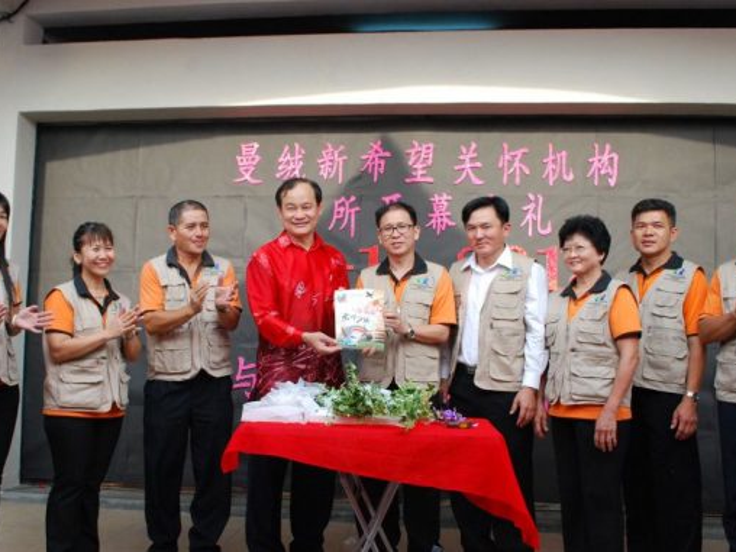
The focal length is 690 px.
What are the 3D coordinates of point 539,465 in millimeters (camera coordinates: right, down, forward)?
(1167, 1296, 4812)

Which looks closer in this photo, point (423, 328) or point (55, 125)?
point (423, 328)

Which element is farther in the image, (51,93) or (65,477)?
(51,93)

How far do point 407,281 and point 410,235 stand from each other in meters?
0.23

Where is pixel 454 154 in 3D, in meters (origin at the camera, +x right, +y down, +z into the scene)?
(0.61, -0.86, 4.97)

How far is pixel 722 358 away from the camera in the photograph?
332cm

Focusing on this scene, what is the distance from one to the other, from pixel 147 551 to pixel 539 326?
92.0 inches

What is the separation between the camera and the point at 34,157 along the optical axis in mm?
5080

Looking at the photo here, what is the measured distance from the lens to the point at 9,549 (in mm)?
3691

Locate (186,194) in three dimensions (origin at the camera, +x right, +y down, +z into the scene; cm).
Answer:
(-134, -60, 503)

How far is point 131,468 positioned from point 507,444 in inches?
117

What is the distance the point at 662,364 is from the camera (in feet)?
11.0

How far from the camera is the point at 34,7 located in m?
4.96

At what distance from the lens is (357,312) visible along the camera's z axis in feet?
9.72

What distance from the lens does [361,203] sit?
495 centimetres

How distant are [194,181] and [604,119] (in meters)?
2.96

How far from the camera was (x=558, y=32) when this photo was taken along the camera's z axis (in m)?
4.79

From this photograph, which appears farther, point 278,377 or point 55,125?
point 55,125

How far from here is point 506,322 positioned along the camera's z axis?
10.9 ft

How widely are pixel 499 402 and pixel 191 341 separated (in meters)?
1.53

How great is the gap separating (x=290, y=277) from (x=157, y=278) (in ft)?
2.26
